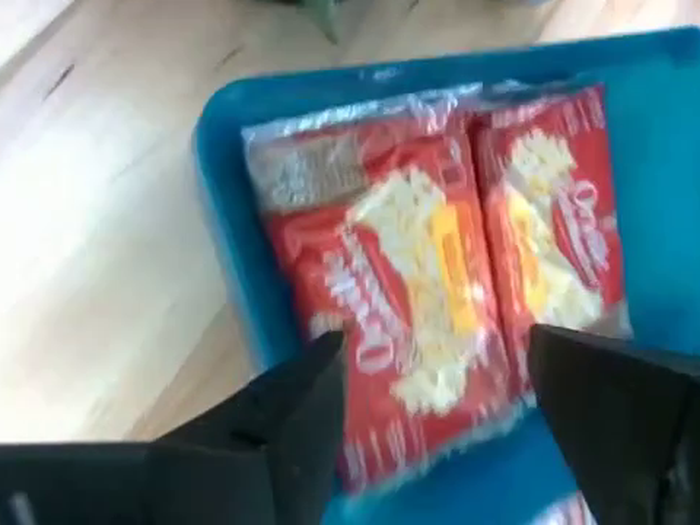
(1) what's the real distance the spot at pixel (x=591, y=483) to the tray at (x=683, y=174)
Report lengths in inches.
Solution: The vector from the spot at pixel (x=591, y=483) to the tray at (x=683, y=174) has a length of 9.3 inches.
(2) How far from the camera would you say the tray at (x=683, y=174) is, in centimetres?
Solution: The range from the camera to the tray at (x=683, y=174) is 24.1 centimetres.
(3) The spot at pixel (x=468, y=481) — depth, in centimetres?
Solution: The distance from the camera to the spot at pixel (x=468, y=481) is 21.0 centimetres.
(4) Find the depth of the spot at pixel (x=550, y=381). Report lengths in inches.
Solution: The distance from the camera to the spot at pixel (x=550, y=381) is 3.4 inches.
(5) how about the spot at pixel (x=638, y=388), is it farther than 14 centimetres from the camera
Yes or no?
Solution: no
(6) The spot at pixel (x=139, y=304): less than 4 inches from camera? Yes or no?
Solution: no
